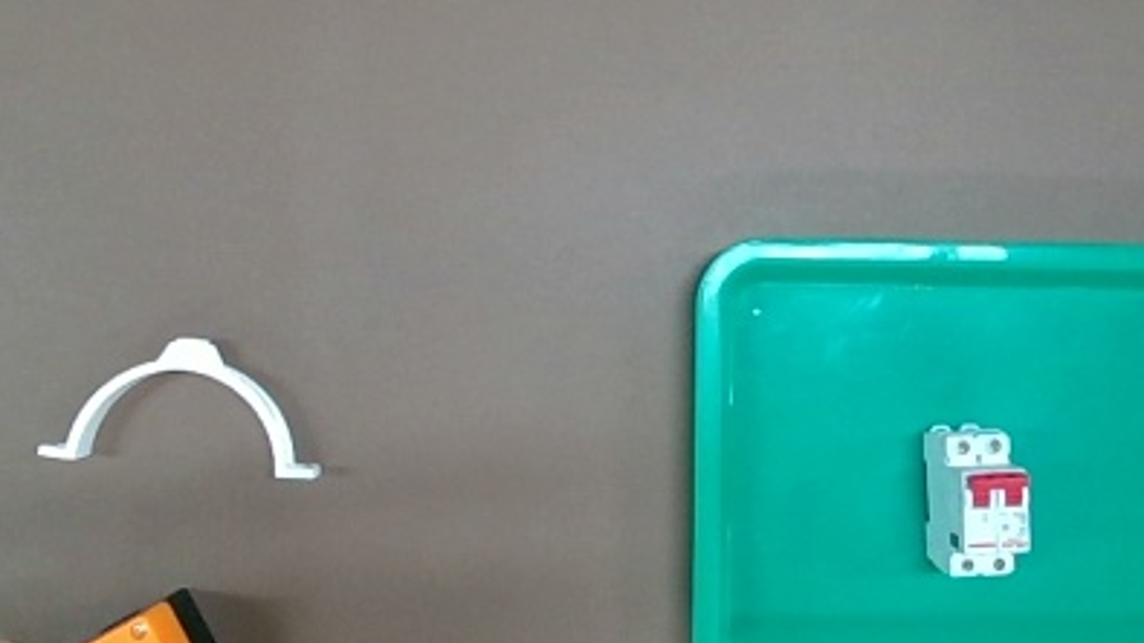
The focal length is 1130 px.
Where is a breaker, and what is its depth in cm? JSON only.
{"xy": [974, 485], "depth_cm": 58.4}
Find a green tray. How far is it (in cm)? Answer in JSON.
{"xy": [1122, 360], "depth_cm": 65.4}
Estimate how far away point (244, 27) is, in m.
0.640
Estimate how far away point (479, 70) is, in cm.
64.4
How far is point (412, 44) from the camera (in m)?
0.643
